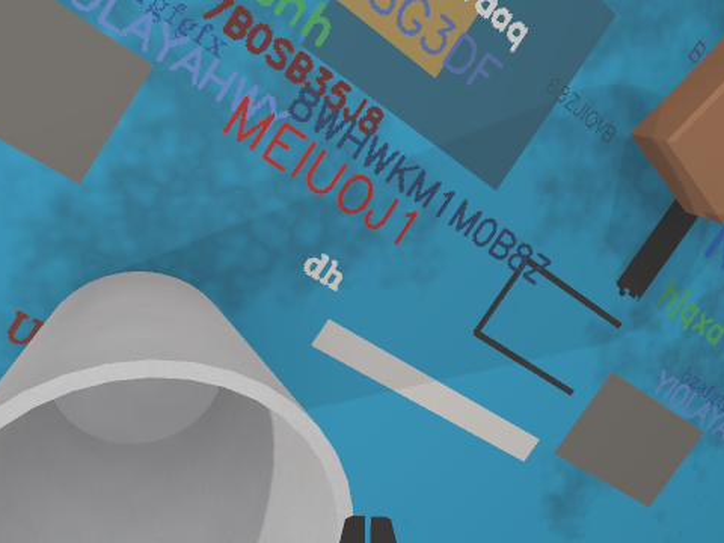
- depth reading for the spot at (578, 240): 22.9 cm.
- direct distance the cup near (134, 436)–the spot at (566, 534): 15.7 cm.
- distance camera to the cup near (134, 436): 20.2 cm.
- the spot at (566, 534) depth: 26.4 cm.
- the spot at (320, 302) depth estimate: 21.0 cm.
